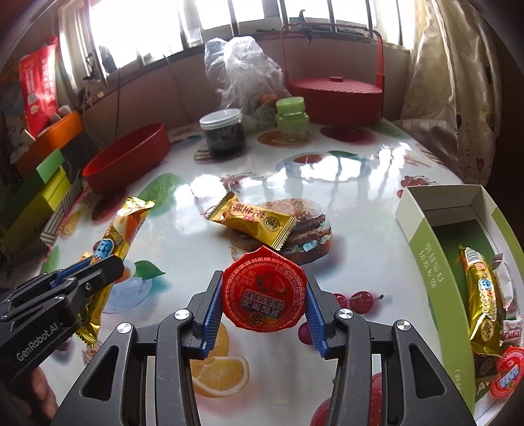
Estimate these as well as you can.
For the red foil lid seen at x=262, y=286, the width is 4.4 centimetres.
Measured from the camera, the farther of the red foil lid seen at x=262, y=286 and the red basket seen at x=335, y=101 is the red basket.
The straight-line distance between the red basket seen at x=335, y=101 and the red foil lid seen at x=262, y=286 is 35.4 centimetres.
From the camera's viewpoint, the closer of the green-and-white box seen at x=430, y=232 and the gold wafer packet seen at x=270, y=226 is the green-and-white box.
